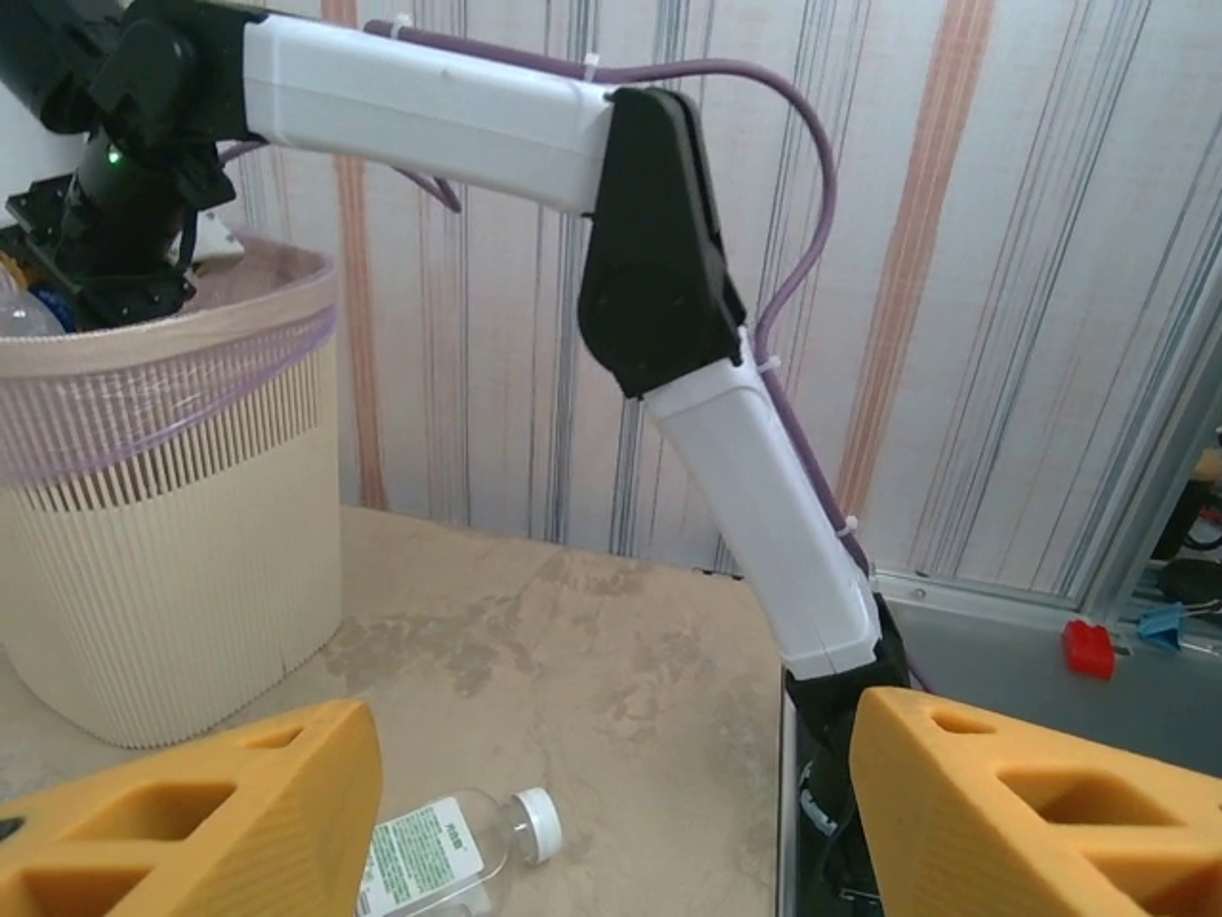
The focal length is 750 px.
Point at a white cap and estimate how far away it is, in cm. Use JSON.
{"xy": [537, 801], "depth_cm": 44.3}
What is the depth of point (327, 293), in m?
0.487
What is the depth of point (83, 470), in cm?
39.6
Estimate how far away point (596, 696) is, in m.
0.581
